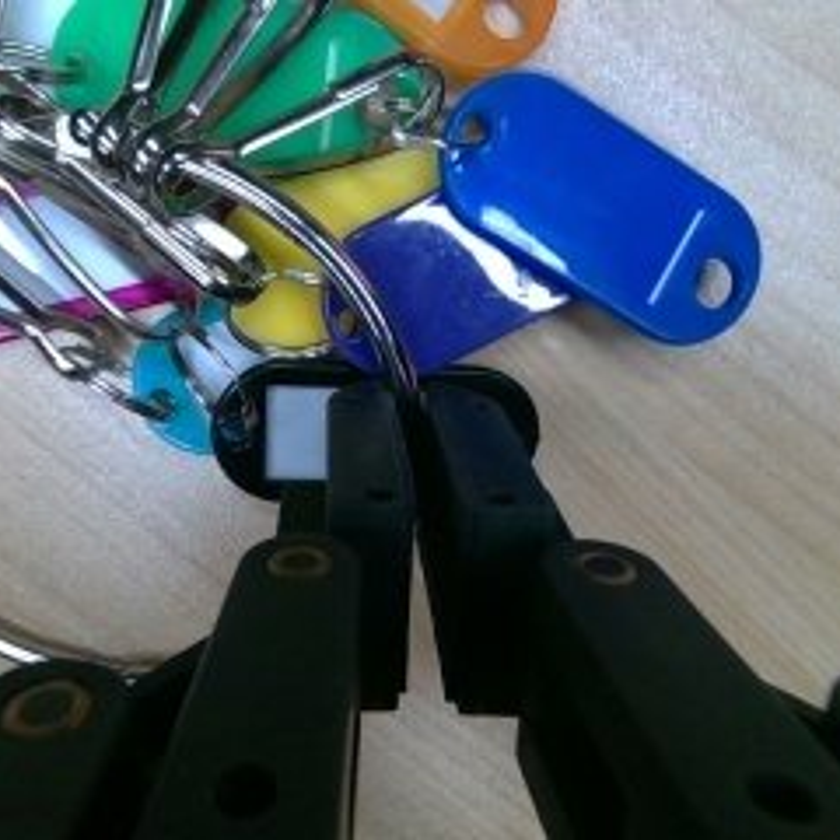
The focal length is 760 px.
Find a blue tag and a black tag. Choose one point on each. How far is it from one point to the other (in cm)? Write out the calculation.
Blue tag: pixel (603, 211), depth ~ 10.1 cm
Black tag: pixel (292, 428), depth ~ 9.2 cm
Difference across the image ~ 5.0 cm
Depth difference = 10.1 - 9.2 = 0.9 cm
Distance = sqrt(difference across the image**2 + depth difference**2) = sqrt(5.0**2 + 0.9**2) = 5.1 cm
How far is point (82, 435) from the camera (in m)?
0.117
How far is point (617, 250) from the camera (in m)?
0.103
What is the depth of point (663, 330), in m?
0.105
